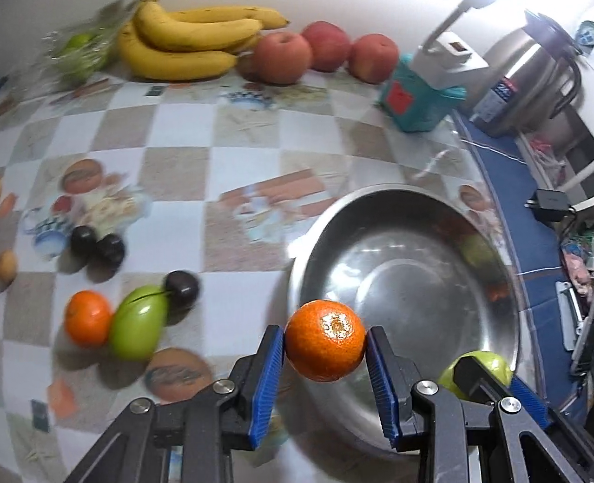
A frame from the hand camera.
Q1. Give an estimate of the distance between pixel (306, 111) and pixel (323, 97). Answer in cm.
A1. 4.4

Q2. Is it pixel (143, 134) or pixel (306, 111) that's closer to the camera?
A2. pixel (143, 134)

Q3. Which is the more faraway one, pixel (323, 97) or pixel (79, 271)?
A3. pixel (323, 97)

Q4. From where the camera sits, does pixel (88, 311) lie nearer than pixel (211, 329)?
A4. yes

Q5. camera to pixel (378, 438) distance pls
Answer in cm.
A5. 15.9

